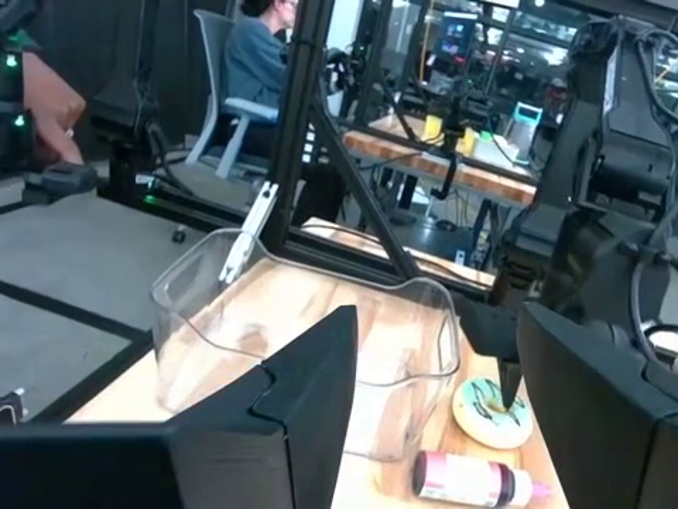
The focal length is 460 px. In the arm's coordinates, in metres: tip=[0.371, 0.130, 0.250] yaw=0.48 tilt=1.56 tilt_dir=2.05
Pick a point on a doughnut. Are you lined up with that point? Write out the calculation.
Doughnut: at (492, 410)
Where the gripper would land, going straight down: below the picture
Gap right in the picture ~ 0.130 m
Gap up in the picture ~ 0.271 m
Picture right, in the arm's axes = (cos(yaw), sin(yaw)) = (cos(0.48), sin(0.48)) = (0.887, 0.462)
Picture up, in the arm's axes = (-sin(yaw), cos(yaw)) = (-0.462, 0.887)
Move = gap right * picture right + gap up * picture up = 0.130 * (0.887, 0.462) + 0.271 * (-0.462, 0.887) = (-0.010, 0.300) m
Target = tip + move = (0.371, 0.130) + (-0.010, 0.300) = (0.361, 0.430) m
Length of the move = sqrt((-0.010)**2 + 0.300**2) = 0.300 m
Lined up (within 0.02 m)? 0.300 >= 0.02, so no
